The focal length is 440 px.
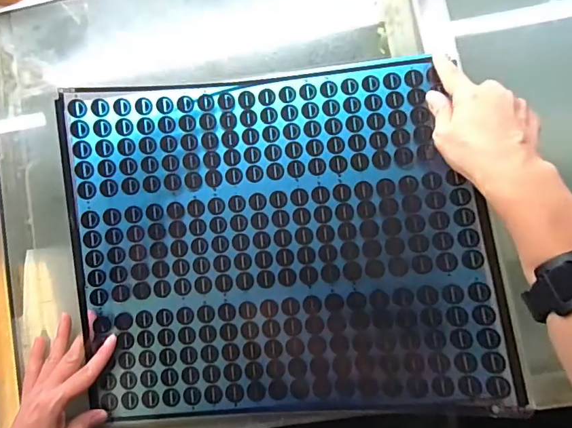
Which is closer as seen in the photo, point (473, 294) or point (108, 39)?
point (473, 294)

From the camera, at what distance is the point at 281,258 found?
45.5 cm

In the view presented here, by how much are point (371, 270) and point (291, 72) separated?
224 mm

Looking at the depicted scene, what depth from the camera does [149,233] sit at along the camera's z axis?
1.463 ft

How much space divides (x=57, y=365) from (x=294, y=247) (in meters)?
0.266

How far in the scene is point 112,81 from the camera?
0.459m

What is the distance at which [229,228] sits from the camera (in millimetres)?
456

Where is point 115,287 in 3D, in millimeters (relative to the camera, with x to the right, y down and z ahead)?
(-176, 77, 438)

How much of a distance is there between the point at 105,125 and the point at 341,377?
341 millimetres

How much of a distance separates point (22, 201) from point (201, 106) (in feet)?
0.744

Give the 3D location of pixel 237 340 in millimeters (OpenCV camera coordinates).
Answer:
(-50, 129, 448)

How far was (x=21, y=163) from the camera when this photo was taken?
46.1 centimetres

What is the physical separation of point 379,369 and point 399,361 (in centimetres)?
2.0

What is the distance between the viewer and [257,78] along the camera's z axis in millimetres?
475

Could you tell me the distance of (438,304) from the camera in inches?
17.15

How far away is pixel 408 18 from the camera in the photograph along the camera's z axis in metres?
0.487

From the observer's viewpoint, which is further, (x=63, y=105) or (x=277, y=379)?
(x=277, y=379)

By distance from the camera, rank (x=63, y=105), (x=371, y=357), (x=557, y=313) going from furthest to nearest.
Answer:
(x=371, y=357)
(x=63, y=105)
(x=557, y=313)

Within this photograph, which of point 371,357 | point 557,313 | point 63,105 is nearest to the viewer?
point 557,313

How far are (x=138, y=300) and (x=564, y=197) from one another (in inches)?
14.96

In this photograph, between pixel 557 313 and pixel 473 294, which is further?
pixel 473 294

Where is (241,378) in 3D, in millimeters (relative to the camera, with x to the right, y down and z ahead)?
(-46, 165, 444)

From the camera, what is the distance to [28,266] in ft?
1.487
